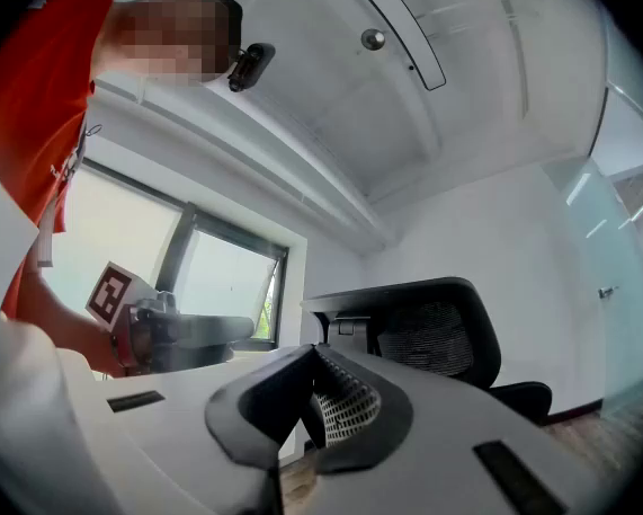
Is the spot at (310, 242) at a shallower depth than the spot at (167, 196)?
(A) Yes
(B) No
B
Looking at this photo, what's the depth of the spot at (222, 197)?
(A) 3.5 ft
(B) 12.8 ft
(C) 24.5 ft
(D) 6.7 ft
A
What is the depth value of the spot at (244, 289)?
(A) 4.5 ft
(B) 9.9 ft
A
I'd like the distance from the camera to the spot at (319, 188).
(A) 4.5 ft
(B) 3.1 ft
A
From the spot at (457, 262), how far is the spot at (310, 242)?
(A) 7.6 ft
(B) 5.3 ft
B
